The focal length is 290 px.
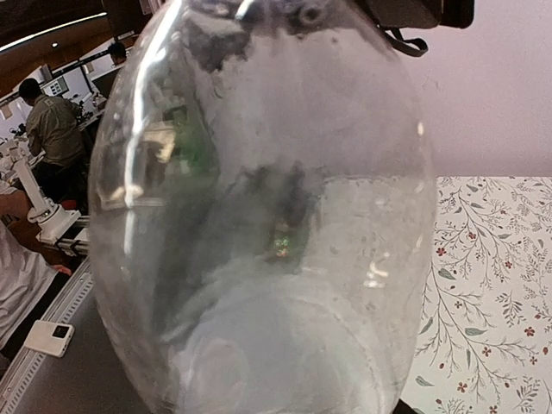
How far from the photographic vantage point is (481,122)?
0.540 metres

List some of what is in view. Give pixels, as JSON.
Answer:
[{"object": "bottle", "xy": [267, 216]}]

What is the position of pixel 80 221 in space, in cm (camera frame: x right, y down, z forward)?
(-65.6, 5.2, 83.2)

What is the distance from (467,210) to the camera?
0.501 metres

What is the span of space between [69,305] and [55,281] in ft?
0.958

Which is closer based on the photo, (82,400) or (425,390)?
(425,390)

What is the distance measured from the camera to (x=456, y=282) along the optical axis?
391 millimetres

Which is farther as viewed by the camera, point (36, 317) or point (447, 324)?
point (36, 317)

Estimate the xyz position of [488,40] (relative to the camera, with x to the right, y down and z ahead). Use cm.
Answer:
(43.2, -33.8, 42.7)

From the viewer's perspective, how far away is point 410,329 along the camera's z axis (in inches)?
13.60

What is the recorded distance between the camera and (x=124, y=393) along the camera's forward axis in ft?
1.180

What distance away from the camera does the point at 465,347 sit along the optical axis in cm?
30.8

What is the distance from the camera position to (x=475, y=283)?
1.238 ft

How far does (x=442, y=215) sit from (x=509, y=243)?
0.147 meters

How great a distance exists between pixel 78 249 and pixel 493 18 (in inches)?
45.97

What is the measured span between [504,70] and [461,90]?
0.116 metres

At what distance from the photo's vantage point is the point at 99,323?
488mm

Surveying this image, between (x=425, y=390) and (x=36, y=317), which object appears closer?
(x=425, y=390)
